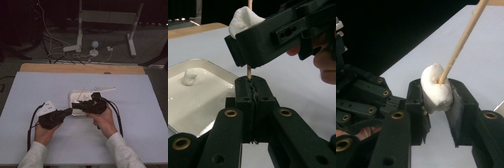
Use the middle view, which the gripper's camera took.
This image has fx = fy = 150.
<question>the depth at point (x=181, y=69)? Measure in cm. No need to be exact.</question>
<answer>approximately 27 cm</answer>
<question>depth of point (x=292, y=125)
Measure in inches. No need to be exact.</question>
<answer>approximately 3 in</answer>
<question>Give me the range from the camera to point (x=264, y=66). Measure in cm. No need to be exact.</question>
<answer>approximately 39 cm</answer>
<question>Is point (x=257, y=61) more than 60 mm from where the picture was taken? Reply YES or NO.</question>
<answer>YES</answer>
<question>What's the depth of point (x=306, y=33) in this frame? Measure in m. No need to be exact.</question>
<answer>approximately 0.11 m</answer>
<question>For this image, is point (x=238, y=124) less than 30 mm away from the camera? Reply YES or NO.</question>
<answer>NO</answer>
